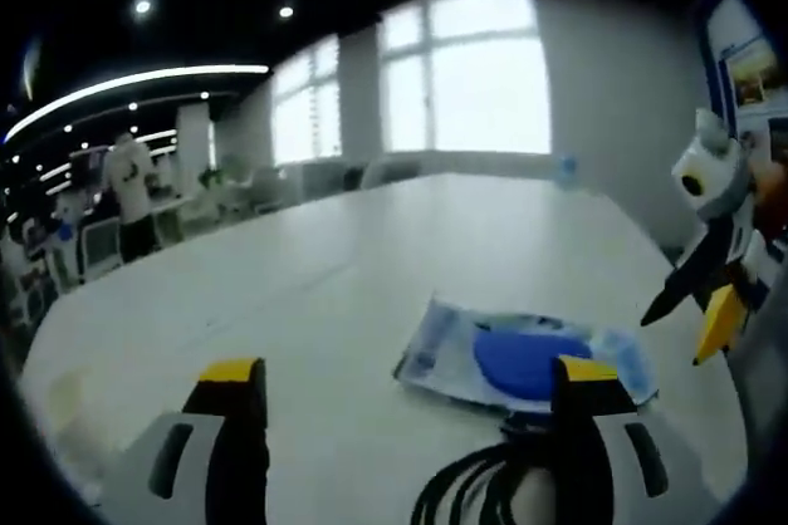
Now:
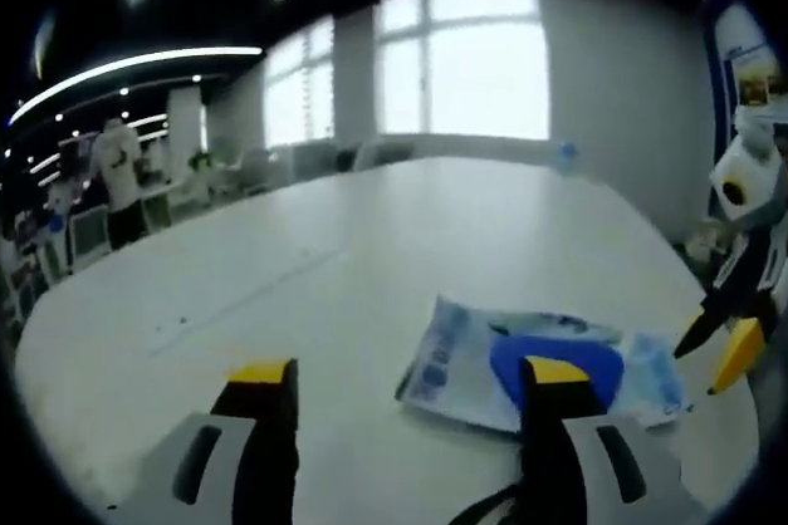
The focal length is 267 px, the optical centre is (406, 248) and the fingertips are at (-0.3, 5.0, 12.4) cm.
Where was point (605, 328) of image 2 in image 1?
[577, 326]
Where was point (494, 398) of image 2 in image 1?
[475, 380]
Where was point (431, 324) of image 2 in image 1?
[424, 321]
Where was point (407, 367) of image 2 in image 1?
[403, 354]
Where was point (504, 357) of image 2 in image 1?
[487, 348]
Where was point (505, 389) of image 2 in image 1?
[484, 373]
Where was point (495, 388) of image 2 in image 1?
[476, 372]
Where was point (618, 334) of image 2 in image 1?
[589, 331]
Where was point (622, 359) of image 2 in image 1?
[592, 352]
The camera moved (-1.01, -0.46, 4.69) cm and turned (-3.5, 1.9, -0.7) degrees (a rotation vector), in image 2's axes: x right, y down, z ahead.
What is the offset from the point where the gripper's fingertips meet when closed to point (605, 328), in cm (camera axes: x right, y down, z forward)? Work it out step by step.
Match in image 1: (577, 326)
Lens distortion: too large to triangulate
Depth ≈ 18.2 cm
Right of the camera ≈ 17.8 cm
Down from the camera ≈ 7.2 cm
From the fingertips = (right, down, depth) - fingertips = (17.8, 7.2, 18.2) - (-0.3, 5.0, 12.4) = (18.1, 2.2, 5.8) cm
Between the fingers? no
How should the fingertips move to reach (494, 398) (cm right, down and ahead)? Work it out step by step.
Match in image 1: (475, 380)
Lens distortion: too large to triangulate
Depth ≈ 14.1 cm
Right of the camera ≈ 5.5 cm
Down from the camera ≈ 9.4 cm
From the fingertips = (right, down, depth) - fingertips = (5.5, 9.4, 14.1) - (-0.3, 5.0, 12.4) = (5.8, 4.4, 1.7) cm
Between the fingers? no
